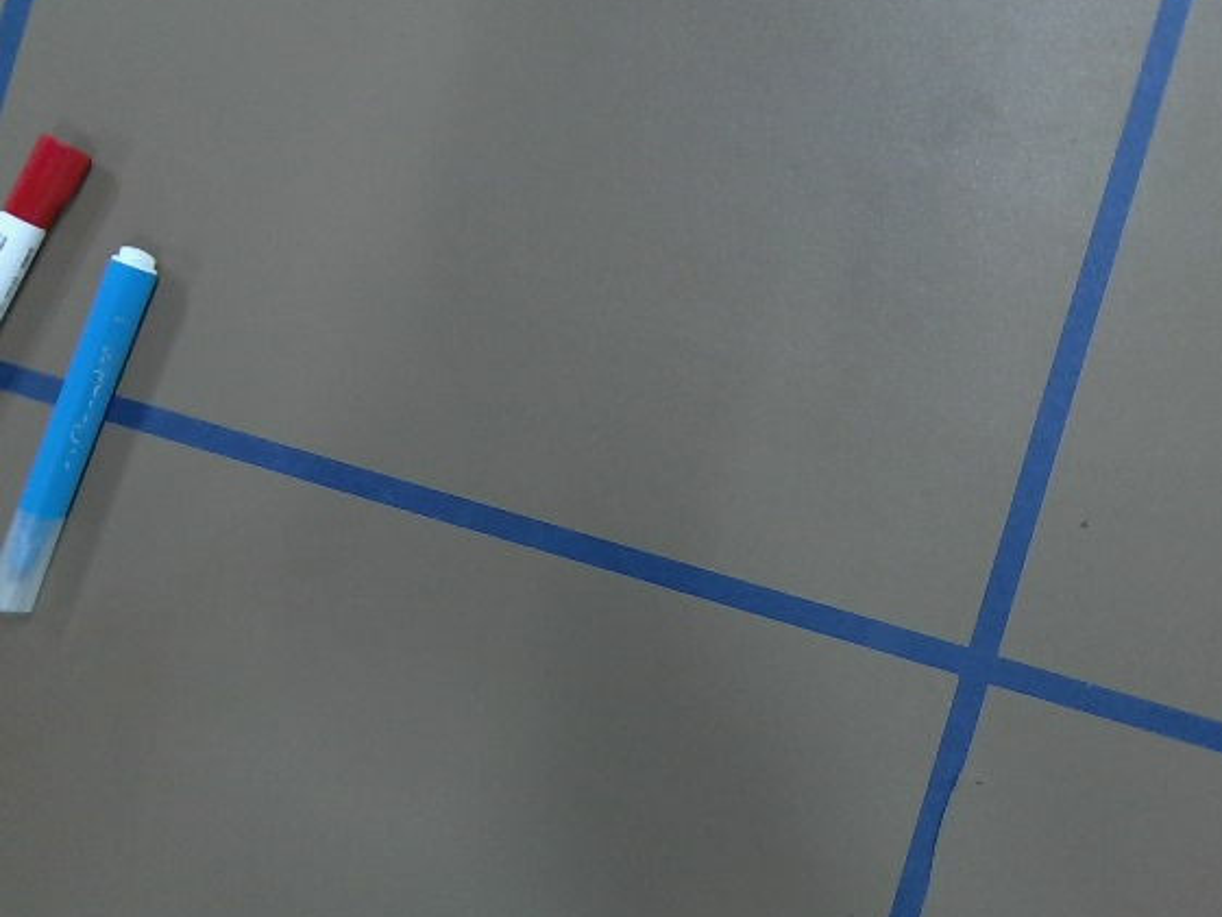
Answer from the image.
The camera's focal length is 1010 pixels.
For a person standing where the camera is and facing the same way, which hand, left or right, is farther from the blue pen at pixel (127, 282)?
right
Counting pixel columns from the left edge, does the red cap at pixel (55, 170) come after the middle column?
no
